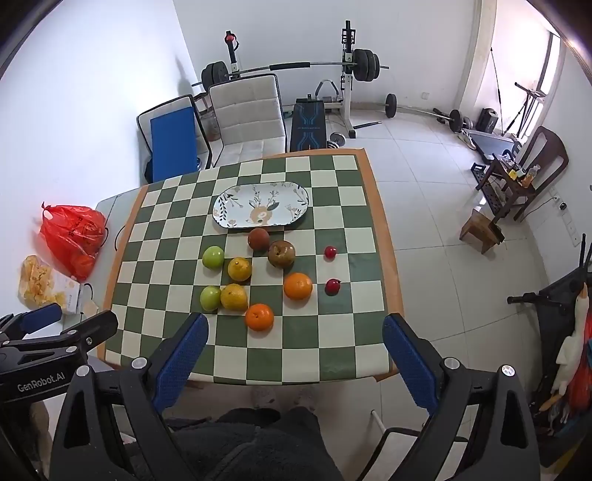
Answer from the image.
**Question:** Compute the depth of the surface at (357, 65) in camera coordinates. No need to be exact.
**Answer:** 140 centimetres.

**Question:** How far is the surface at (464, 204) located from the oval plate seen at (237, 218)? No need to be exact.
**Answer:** 181 centimetres.

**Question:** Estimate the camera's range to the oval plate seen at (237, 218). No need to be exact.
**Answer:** 63 centimetres.

